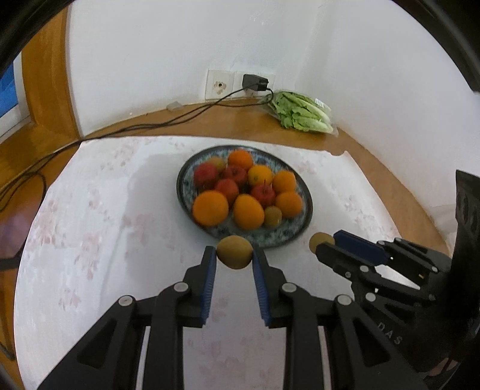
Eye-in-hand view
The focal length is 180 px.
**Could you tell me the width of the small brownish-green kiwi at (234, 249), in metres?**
0.024

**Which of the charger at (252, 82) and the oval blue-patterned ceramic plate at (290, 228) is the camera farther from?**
charger

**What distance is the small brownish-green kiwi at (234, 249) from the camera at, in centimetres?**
11.8

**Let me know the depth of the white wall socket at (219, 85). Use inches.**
16.7

